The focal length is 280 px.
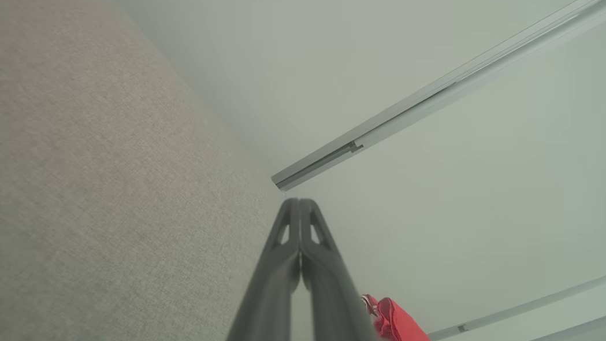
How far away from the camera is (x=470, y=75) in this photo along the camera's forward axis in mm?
618

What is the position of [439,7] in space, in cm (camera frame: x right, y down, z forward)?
(26.6, -31.8, 54.4)

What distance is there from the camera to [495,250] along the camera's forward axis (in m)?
0.898

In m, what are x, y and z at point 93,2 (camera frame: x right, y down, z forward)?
(-0.224, -0.180, 0.293)

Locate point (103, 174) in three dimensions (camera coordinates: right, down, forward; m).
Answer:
(-0.142, 0.003, 0.201)

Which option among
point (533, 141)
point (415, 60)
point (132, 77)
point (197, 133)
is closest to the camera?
point (132, 77)

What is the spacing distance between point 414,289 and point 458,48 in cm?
80.0

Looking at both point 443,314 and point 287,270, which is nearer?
point 287,270

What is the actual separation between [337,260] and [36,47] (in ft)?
0.885

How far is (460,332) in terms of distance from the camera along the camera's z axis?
3.723 feet

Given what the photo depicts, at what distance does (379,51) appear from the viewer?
59.5cm

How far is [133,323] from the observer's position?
0.172 meters

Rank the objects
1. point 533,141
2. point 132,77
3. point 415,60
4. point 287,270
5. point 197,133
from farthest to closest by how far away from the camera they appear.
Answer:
point 533,141 → point 415,60 → point 197,133 → point 132,77 → point 287,270

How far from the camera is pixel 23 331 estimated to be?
0.128 m

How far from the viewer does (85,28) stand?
262mm

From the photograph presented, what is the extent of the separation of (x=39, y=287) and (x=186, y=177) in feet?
0.481

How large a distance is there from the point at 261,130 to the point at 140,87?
1.355 ft

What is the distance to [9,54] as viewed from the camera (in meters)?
0.182

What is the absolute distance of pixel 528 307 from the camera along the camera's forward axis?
3.364 feet

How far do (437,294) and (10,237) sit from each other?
3.779 ft

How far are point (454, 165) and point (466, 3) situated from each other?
386 mm

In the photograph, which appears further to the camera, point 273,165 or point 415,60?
point 273,165

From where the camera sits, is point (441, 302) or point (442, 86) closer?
point (442, 86)
